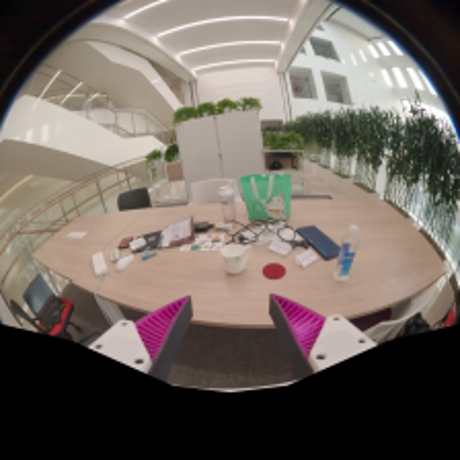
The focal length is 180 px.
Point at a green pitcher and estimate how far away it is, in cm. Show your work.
Location: (263, 198)
Endpoints: (243, 198), (290, 198)
Apparent size = 290 - 243 = 47 px
Real size ≈ 26.7 cm
Depth = focal length × real size / apparent size = 180 × 26.7 / 47 = 102.3 cm
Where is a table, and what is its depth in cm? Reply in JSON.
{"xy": [309, 284], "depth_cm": 57.2}
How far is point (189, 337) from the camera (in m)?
1.517
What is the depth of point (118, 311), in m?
0.776
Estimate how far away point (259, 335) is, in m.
1.465
